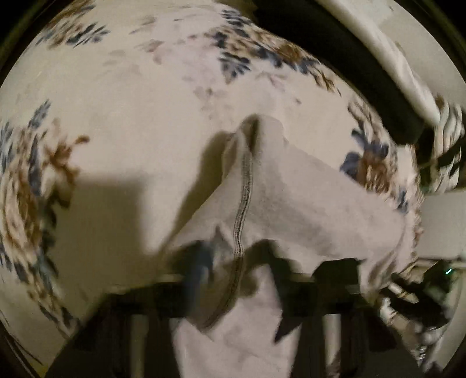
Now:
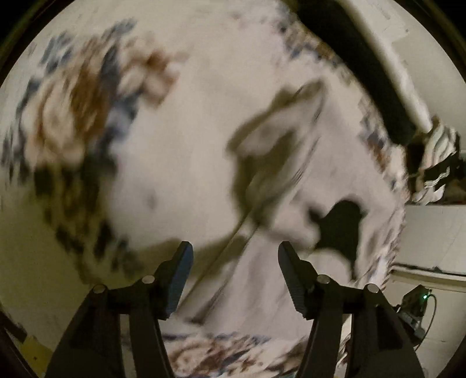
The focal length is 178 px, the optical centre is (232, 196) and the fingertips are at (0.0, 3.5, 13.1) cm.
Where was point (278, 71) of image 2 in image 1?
[212, 102]
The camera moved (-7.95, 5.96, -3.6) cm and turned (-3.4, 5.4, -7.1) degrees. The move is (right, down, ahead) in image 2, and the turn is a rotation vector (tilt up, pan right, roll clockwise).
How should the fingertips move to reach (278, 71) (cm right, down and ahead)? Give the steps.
In image 1: (212, 102)
Lens distortion: too large to triangulate
Estimated depth: about 17.3 cm
Right of the camera: about 5.6 cm
Down from the camera: about -15.3 cm
Offset = (right, down, depth) - fingertips = (5.6, -15.3, 17.3) - (0.0, 3.5, 13.1) = (5.6, -18.8, 4.2) cm
Between the fingers? no
